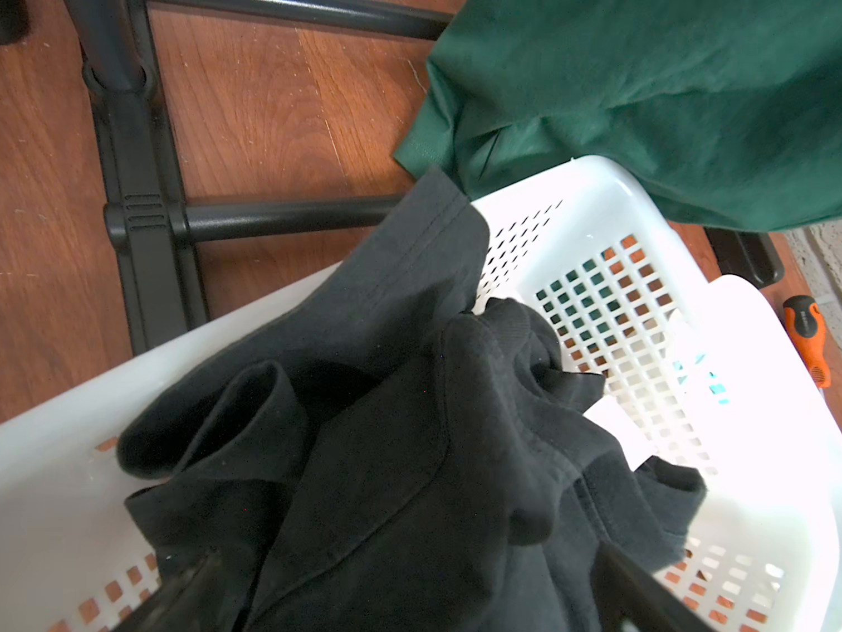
Query: distance from fingertips to the white basket located at (20, 563), in centimetres? Digits only.
Result: 11.5
